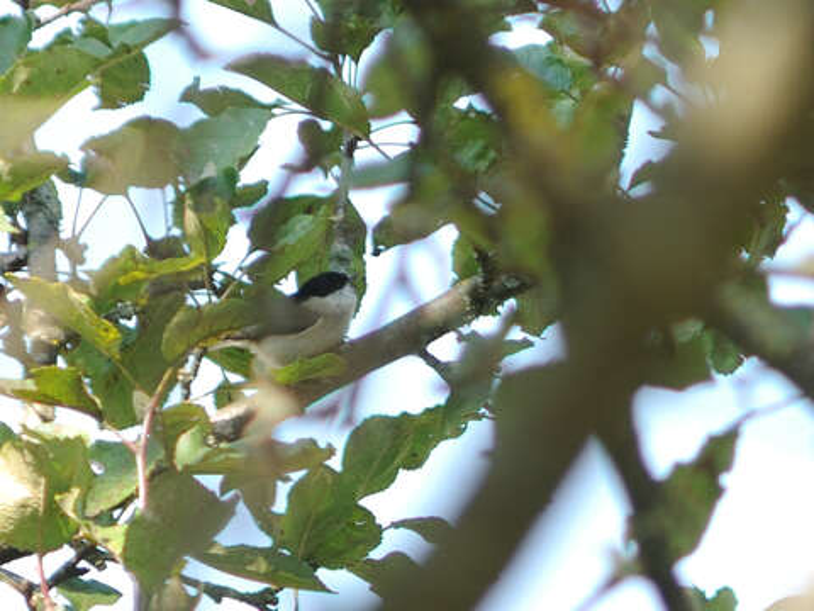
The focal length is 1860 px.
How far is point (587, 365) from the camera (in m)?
0.411
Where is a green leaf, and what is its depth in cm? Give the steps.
Position in the image: (307, 89)
Endpoints: (236, 60), (368, 123)
Size in pixels = √((368 - 236)² + (123 - 60)²) = 146 px
Real size ≈ 6.1 cm
Distance = focal length · real size / size in pixels = 1860 · 6.1 / 146 = 77.7 cm
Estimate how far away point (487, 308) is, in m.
0.811
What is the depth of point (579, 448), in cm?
41.2
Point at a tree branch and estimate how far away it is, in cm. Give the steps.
Position in the image: (389, 345)
Endpoints: (216, 433), (518, 280)
Size in pixels = √((518 - 216)² + (433 - 280)²) = 339 px
Real size ≈ 14.4 cm
Distance = focal length · real size / size in pixels = 1860 · 14.4 / 339 = 79.0 cm
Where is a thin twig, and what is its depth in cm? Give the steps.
Position in the image: (148, 431)
Endpoints: (139, 508), (168, 369)
Size in pixels = √((168 - 139)² + (508 - 369)²) = 142 px
Real size ≈ 5.3 cm
Distance = focal length · real size / size in pixels = 1860 · 5.3 / 142 = 69.4 cm
